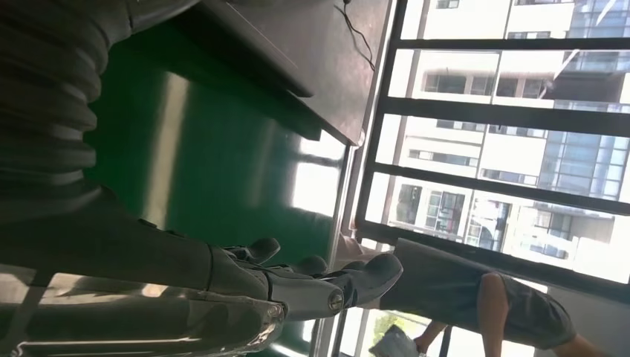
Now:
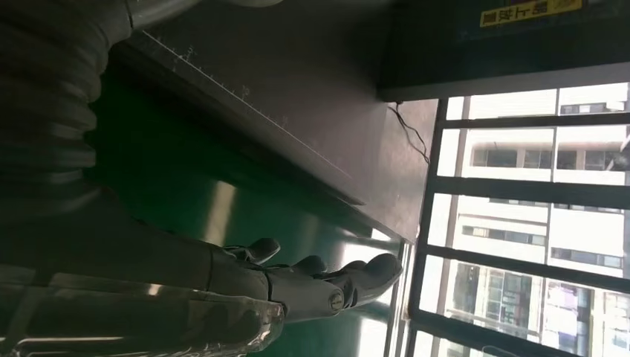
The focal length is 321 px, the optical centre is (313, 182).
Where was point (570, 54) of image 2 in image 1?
out of view
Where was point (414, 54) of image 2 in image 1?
out of view
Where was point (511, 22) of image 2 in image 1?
out of view
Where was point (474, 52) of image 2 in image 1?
out of view
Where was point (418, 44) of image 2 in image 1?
out of view
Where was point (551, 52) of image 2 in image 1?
out of view
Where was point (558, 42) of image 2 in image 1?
out of view
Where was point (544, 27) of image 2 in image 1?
out of view
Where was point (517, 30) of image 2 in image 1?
out of view
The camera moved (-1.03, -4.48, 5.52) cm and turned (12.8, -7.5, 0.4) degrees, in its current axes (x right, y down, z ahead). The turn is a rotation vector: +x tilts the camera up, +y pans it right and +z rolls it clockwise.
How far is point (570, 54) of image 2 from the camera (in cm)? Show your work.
Same point in image 1: out of view, so can't triangulate
Depth: about 28.4 cm
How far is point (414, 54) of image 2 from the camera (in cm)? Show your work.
Same point in image 1: out of view, so can't triangulate
Depth: about 37.6 cm
